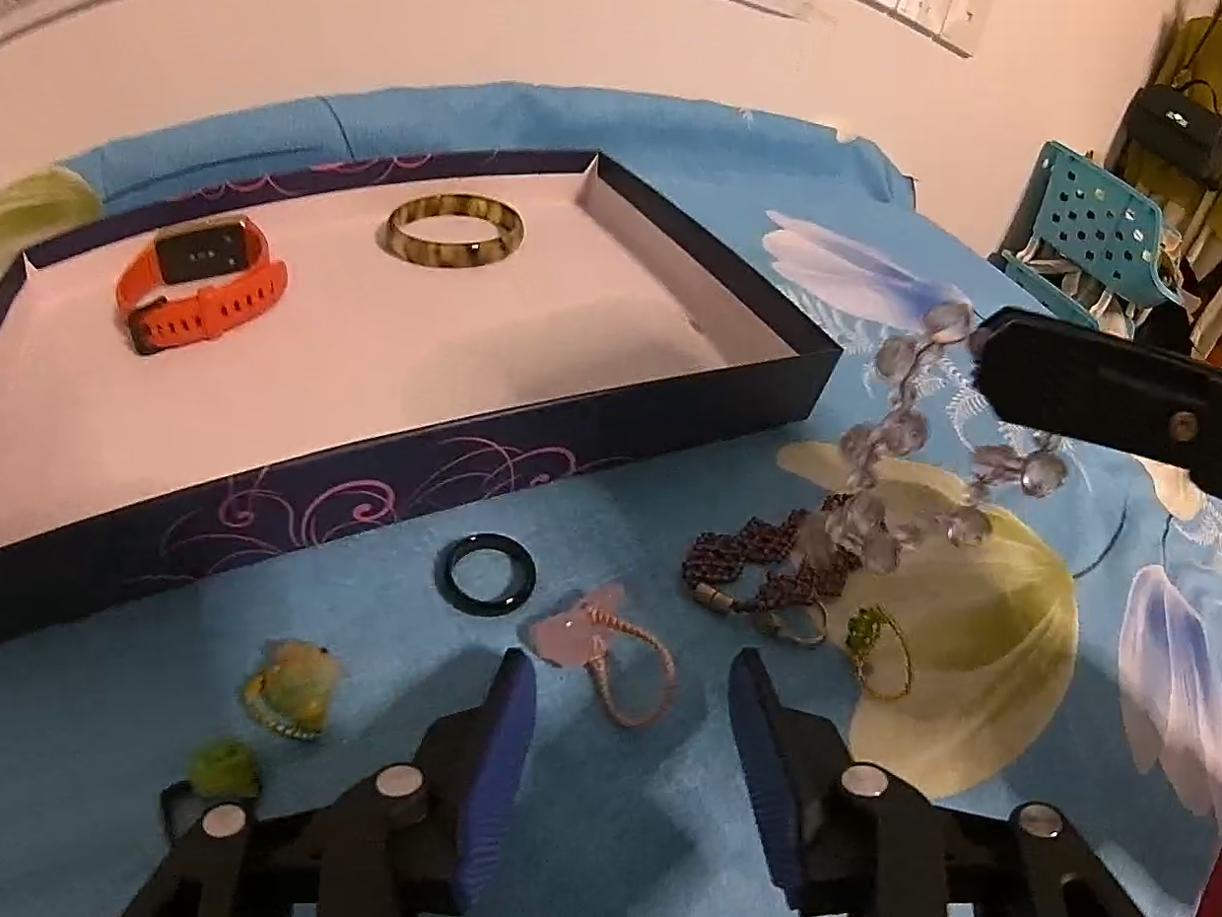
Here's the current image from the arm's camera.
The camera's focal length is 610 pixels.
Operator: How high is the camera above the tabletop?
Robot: The camera is at 123 millimetres.
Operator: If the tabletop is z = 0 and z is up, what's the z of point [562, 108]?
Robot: Its height is 29 millimetres.
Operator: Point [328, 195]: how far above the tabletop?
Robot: Its height is 15 millimetres.
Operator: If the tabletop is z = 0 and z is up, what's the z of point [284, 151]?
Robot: Its height is 17 millimetres.
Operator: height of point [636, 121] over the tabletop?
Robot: Its height is 23 millimetres.
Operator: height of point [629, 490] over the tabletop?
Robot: It's 0 millimetres up.
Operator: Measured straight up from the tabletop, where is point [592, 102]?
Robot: Its height is 33 millimetres.
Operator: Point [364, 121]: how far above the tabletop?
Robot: Its height is 27 millimetres.
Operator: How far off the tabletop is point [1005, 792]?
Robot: It's 0 millimetres up.
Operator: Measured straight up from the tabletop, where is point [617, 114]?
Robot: Its height is 26 millimetres.
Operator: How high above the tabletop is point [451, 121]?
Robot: Its height is 23 millimetres.
